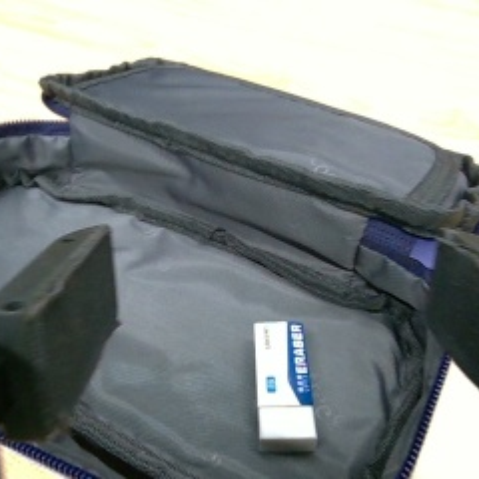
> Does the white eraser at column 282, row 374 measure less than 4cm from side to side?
Yep
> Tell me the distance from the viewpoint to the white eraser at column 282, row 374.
Around 15.2cm.
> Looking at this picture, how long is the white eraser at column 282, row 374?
Roughly 4.4cm at its longest.
